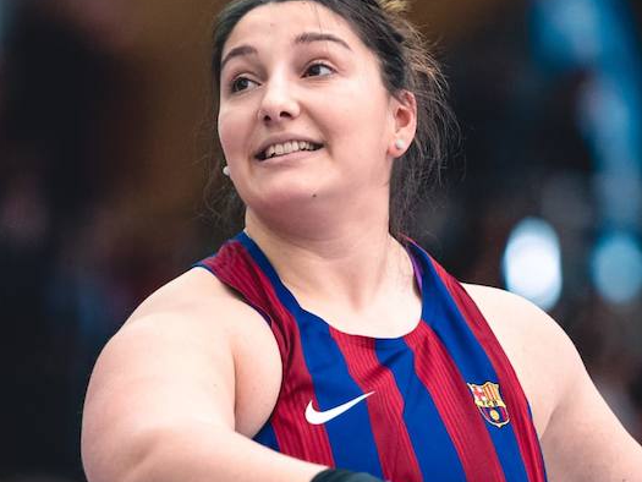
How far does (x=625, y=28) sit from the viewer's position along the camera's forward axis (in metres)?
29.9

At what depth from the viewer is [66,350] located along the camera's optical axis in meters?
18.5

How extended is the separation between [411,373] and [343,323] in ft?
0.41

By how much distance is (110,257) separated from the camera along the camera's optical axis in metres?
20.2

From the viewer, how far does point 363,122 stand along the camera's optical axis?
5.55 metres

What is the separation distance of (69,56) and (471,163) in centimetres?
251

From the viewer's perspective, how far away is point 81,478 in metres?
18.1

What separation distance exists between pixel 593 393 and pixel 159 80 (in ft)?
51.8

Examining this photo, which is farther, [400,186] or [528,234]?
[528,234]

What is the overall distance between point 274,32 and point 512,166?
17.9m

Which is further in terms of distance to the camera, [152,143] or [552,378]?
[152,143]

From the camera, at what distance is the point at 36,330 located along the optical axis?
18.4 metres

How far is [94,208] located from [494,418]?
1483 cm

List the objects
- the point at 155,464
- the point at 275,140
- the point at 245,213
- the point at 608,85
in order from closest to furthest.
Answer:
1. the point at 155,464
2. the point at 275,140
3. the point at 245,213
4. the point at 608,85

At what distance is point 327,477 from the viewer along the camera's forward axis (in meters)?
4.39

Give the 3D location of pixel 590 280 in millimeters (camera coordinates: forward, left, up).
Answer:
(22563, -1471, -217)

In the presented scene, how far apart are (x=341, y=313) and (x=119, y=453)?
31.9 inches

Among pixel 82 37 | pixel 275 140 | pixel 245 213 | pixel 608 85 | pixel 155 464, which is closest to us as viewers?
pixel 155 464

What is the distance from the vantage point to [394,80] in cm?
577

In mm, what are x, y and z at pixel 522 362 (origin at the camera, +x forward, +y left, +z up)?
(5806, -284, -171)

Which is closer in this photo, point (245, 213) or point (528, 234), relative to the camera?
point (245, 213)

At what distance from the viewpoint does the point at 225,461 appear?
450 centimetres

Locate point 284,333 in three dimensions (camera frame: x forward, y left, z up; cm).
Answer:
(529, 5, -12)
